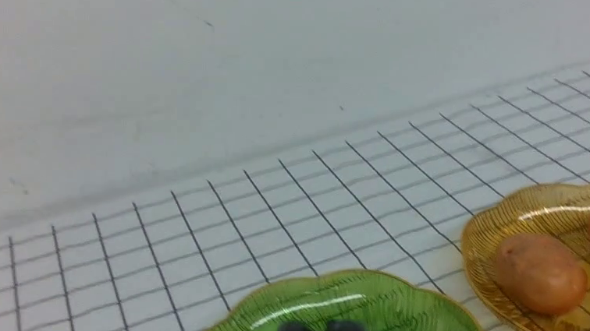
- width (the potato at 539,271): 8.3 centimeters
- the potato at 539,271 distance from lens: 59.7 centimeters
